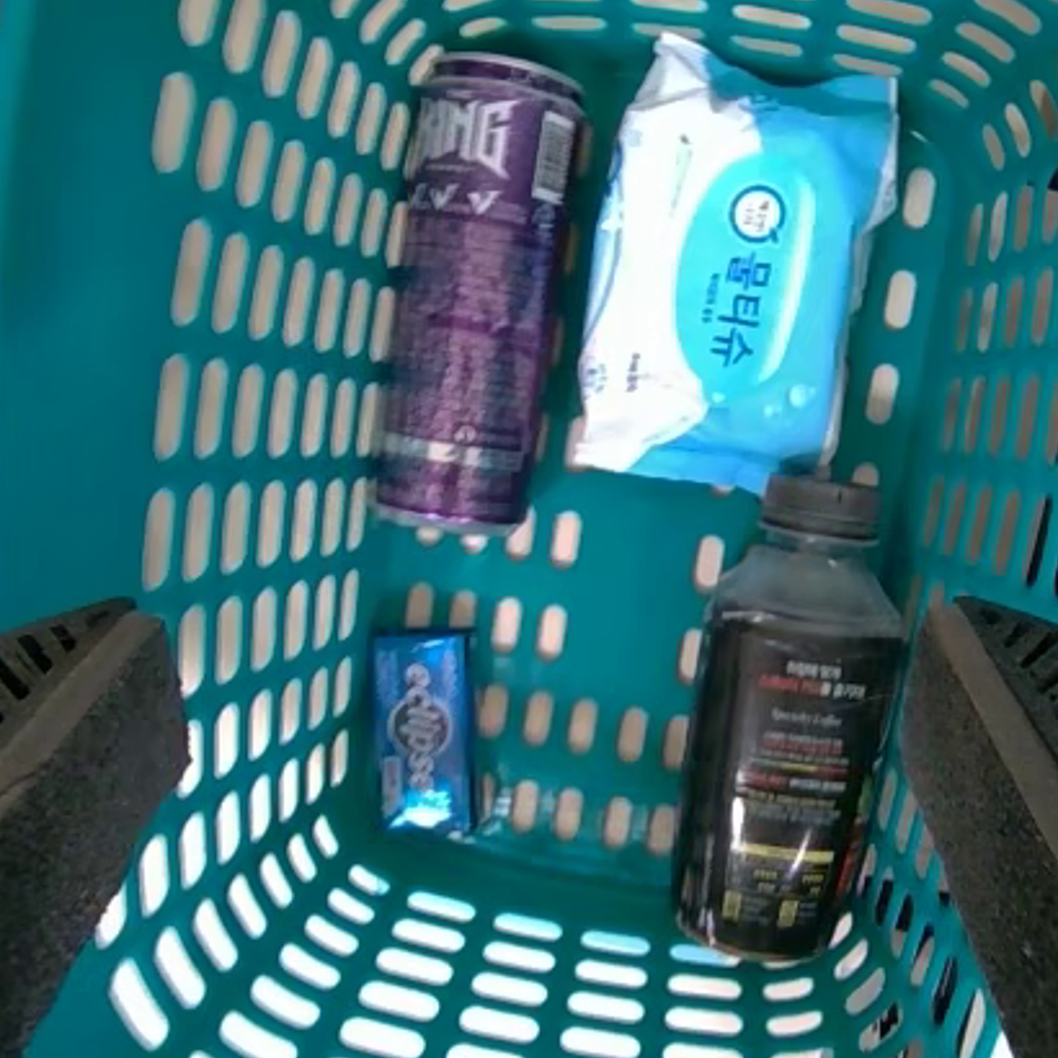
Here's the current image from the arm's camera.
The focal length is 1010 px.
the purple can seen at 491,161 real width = 5.1 centimetres
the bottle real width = 6.1 centimetres
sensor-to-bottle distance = 32.1 centimetres
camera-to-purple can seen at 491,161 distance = 31.8 centimetres
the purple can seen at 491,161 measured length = 15.1 centimetres
